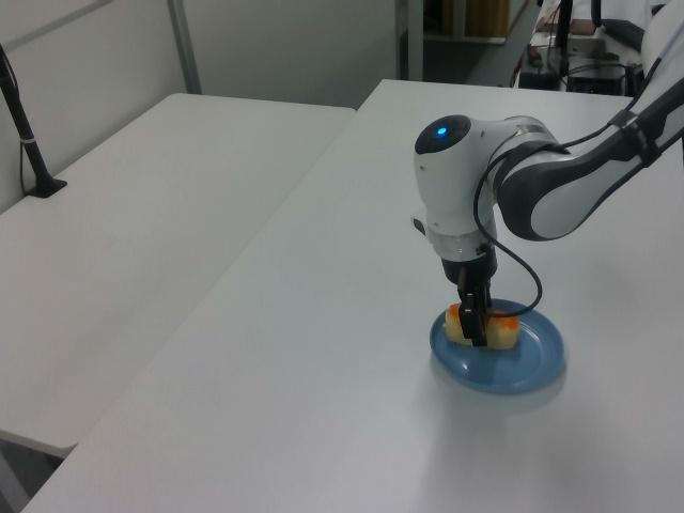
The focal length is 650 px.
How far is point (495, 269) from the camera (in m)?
0.893
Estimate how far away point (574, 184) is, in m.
0.700
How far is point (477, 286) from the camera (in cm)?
88.9
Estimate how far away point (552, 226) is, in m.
0.716
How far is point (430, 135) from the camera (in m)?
0.773
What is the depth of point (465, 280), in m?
0.882
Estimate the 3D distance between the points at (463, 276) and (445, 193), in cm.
14.6
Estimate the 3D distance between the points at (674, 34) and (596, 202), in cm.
19.5
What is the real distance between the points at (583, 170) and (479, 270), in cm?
21.9
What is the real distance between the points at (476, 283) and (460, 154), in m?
0.209
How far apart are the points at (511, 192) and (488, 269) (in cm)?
17.7
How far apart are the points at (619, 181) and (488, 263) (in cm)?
21.2
